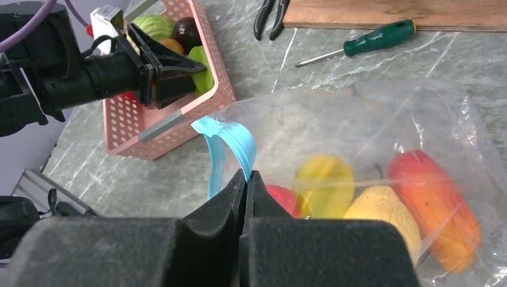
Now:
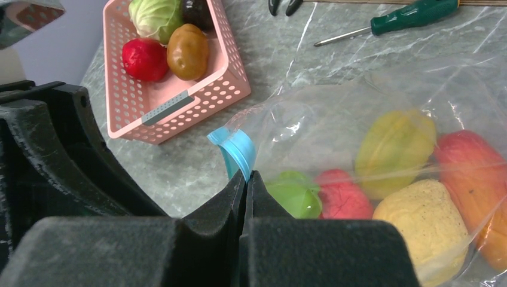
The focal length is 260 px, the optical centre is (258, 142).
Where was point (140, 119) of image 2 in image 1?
[137, 137]
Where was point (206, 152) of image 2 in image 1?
[199, 165]
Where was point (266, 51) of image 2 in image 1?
[252, 72]
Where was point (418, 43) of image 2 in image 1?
[385, 63]
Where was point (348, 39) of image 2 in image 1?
[325, 60]
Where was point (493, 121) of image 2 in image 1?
[450, 128]
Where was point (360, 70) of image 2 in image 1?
[336, 87]
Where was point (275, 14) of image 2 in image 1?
[260, 39]
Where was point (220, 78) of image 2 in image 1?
[211, 97]
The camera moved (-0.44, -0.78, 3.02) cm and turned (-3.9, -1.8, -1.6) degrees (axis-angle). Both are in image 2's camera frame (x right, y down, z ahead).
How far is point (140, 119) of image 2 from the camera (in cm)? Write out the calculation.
Same point in image 1: (137, 137)
Lens distortion: small
Without the rotation = (137, 137) rotated by (3.9, 1.8, 1.6) degrees = (147, 116)
Disparity in x = 147 - 140 = 7 px, too small to triangulate
Estimated depth: about 34.6 cm
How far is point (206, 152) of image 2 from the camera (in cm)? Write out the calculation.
Same point in image 1: (199, 165)
Lens distortion: small
Without the rotation = (199, 165) rotated by (3.9, 1.8, 1.6) degrees = (207, 146)
Disparity in y = 146 - 152 = -6 px, too small to triangulate
Estimated depth: about 39.0 cm
